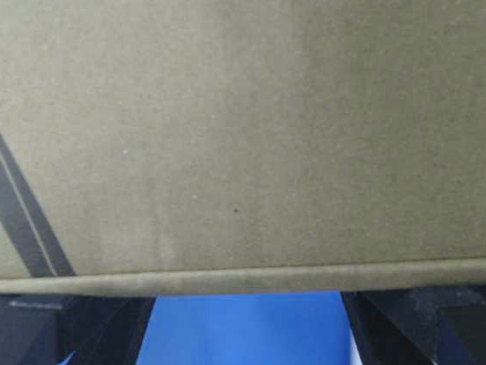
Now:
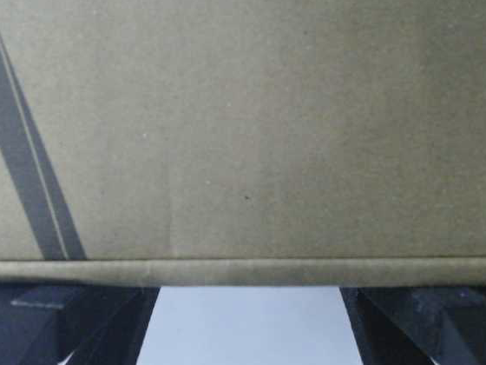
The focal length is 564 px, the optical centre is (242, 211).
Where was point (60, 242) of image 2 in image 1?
moved
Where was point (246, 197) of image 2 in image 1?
moved
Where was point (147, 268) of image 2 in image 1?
moved
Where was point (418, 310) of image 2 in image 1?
on the gripper
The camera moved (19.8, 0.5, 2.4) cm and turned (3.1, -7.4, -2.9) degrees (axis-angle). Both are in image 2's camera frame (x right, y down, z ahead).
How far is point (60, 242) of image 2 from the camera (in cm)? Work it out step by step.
In image 1: it moved, so can't triangulate
Estimated depth: about 9.9 cm
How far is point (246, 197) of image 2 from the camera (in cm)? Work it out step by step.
In image 1: it moved, so can't triangulate
Estimated depth: about 9.3 cm
